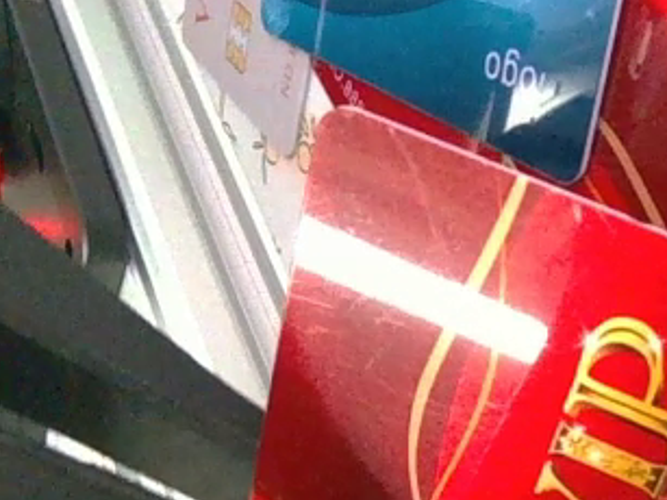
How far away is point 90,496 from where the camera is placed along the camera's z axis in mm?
92

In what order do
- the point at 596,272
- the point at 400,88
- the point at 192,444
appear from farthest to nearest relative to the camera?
1. the point at 400,88
2. the point at 192,444
3. the point at 596,272

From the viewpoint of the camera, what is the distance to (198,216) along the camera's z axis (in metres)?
0.209

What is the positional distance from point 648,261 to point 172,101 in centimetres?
15.3

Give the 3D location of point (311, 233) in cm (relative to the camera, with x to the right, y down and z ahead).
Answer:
(-0.2, -0.1, 9.2)

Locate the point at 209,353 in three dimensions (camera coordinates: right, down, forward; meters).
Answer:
(-0.024, 0.021, 0.199)

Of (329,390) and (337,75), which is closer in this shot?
(329,390)

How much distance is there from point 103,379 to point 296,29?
0.236 feet

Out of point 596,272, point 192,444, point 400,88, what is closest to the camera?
point 596,272

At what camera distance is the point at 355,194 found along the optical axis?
8.8cm

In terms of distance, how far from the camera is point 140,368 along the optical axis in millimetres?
113

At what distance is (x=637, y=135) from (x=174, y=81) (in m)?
0.136

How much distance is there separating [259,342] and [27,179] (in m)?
0.122

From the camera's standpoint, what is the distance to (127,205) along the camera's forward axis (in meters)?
0.241

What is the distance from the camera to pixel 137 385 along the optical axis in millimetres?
111

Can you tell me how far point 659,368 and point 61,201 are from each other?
0.200m

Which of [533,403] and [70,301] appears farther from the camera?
[70,301]

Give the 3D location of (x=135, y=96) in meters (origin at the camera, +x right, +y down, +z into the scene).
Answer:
(-0.043, -0.034, 0.233)

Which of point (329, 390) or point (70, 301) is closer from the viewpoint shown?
point (329, 390)

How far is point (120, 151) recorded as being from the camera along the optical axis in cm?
24.0

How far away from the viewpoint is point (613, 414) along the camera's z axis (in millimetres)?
82

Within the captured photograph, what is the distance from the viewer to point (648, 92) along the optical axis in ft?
0.300

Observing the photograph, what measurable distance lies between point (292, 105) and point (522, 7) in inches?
2.45
